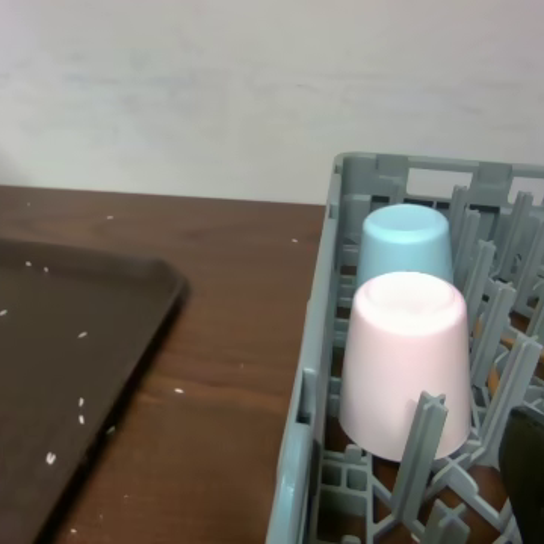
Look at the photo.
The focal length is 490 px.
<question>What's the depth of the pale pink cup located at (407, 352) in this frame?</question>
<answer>It's roughly 23.5 centimeters from the lens.</answer>
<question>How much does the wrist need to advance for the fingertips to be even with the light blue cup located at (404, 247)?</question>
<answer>Around 21.3 centimeters to go.</answer>
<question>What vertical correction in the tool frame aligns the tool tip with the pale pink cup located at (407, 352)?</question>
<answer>Shift 6.2 centimeters down.</answer>
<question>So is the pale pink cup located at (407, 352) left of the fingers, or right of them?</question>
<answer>Right, as far as I can tell.</answer>
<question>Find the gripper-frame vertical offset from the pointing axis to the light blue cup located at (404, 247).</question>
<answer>Move 4.3 centimeters down.</answer>
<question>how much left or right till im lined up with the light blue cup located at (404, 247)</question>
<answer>Best guess: 9.2 centimeters right.</answer>
